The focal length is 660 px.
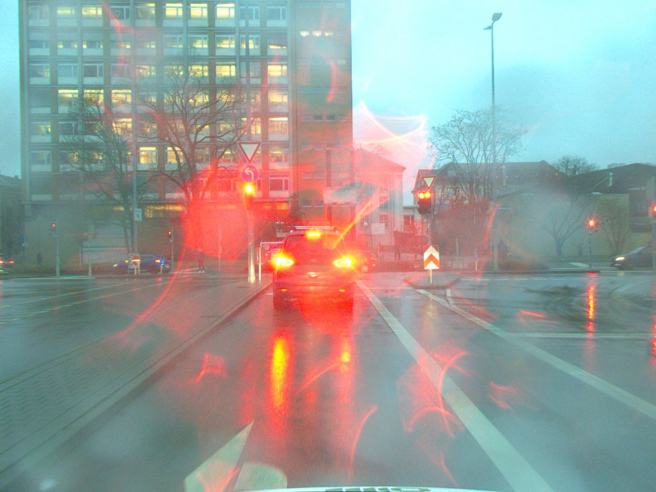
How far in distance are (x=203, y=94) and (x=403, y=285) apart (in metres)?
8.93

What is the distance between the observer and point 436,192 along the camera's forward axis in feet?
82.7

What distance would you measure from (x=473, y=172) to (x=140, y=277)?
23.1 metres

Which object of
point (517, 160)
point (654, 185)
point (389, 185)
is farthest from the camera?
point (389, 185)

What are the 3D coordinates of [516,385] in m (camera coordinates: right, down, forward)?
(6.05, 4.26, 21.15)

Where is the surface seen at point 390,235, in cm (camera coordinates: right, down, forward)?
(212, -32, 2227)

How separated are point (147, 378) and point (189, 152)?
16.0m

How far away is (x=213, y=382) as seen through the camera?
23.6 feet

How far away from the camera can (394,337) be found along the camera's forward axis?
22.1 metres

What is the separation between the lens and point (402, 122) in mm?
25030

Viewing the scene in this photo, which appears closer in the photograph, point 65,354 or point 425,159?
point 65,354

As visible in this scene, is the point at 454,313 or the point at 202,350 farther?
the point at 454,313

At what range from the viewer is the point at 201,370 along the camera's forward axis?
25.7 feet

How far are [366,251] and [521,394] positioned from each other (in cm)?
668

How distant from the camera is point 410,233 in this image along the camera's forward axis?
875 inches

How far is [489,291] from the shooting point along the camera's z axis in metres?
21.7

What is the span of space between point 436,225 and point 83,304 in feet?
71.8

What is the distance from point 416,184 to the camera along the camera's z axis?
22170mm

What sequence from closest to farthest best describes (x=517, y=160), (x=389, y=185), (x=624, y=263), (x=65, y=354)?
(x=65, y=354) → (x=517, y=160) → (x=389, y=185) → (x=624, y=263)

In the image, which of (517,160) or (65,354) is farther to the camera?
(517,160)

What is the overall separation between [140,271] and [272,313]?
25937 mm

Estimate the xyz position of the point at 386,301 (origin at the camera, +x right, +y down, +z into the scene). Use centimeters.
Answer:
(195, 177, 2224)

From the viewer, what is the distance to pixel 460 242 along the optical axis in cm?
2203
